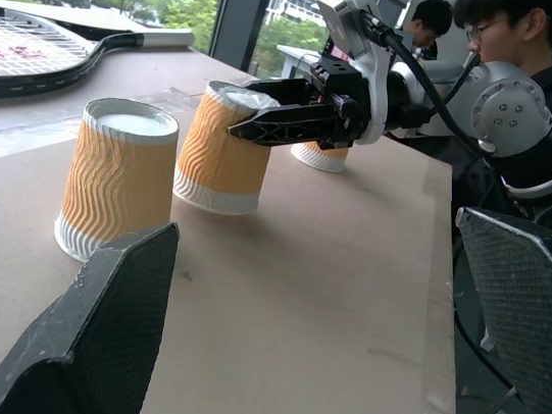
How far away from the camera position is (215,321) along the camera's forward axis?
0.221 meters

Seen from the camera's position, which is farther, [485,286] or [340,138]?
[340,138]

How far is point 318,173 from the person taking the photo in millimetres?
472

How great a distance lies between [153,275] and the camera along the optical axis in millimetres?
84

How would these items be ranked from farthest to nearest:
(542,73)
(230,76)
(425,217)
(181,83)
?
(542,73) > (230,76) > (181,83) > (425,217)

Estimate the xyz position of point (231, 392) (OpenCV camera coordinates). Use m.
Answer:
(-0.021, 0.087, 0.187)

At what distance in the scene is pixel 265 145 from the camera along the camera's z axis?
300mm

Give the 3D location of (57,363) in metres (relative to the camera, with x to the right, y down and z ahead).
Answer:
(-0.030, 0.022, 0.055)

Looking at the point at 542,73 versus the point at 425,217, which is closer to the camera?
the point at 425,217

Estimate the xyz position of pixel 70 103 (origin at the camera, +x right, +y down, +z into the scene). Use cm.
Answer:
(-20.8, -10.5, 41.0)

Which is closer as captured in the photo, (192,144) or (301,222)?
(192,144)

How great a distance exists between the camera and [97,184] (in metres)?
0.224

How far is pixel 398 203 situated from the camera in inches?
18.60

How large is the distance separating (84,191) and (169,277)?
0.528 feet

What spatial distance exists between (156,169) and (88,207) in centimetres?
4.5

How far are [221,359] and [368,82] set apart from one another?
0.221m

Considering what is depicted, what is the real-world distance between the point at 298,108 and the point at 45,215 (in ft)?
0.586

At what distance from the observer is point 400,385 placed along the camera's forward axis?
0.742ft

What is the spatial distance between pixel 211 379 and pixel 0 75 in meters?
0.339

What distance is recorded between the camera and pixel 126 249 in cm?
7.3

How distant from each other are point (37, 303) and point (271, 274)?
140 millimetres

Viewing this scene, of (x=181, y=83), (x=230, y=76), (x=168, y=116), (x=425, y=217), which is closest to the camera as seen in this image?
(x=168, y=116)

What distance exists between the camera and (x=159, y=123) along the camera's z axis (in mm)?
249
